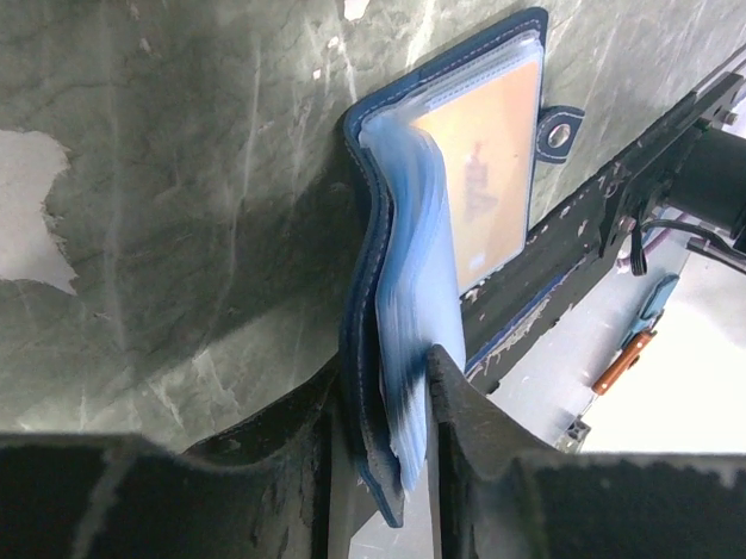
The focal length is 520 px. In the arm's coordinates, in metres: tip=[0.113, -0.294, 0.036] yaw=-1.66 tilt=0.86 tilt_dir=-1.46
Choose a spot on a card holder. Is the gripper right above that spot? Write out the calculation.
Card holder: pixel (402, 312)
Spot straight below the gripper: (321, 296)
Error right in the picture ≈ -0.005 m, ignoring height (the point only appears right of the landing spot because of the viewpoint)
Error up in the picture ≈ 0.025 m, ignoring height (the point only appears below the landing spot because of the viewpoint)
Picture right, in the arm's axes = (cos(yaw), sin(yaw)) = (cos(-1.66), sin(-1.66)) = (-0.089, -0.996)
Picture up, in the arm's axes = (-sin(yaw), cos(yaw)) = (0.996, -0.089)
Move = error right × picture right + error up × picture up = -0.005 × (-0.089, -0.996) + 0.025 × (0.996, -0.089) = (0.025, 0.003) m
Target = tip + move = (0.113, -0.294) + (0.025, 0.003) = (0.138, -0.291) m
Distance to move = √(0.025² + 0.003²) = 0.025 m
Lined up (within 0.02 m)? 0.025 ≥ 0.02, so no
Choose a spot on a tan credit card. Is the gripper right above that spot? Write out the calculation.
Tan credit card: pixel (479, 125)
Spot straight below the gripper: (321, 296)
Error right in the picture ≈ 0.067 m
Error up in the picture ≈ 0.038 m
Picture right, in the arm's axes = (cos(yaw), sin(yaw)) = (cos(-1.66), sin(-1.66)) = (-0.089, -0.996)
Picture up, in the arm's axes = (-sin(yaw), cos(yaw)) = (0.996, -0.089)
Move = error right × picture right + error up × picture up = 0.067 × (-0.089, -0.996) + 0.038 × (0.996, -0.089) = (0.032, -0.070) m
Target = tip + move = (0.113, -0.294) + (0.032, -0.070) = (0.145, -0.364) m
Distance to move = √(0.032² + (-0.070)²) = 0.077 m
Lined up (within 0.02 m)? 0.077 ≥ 0.02, so no
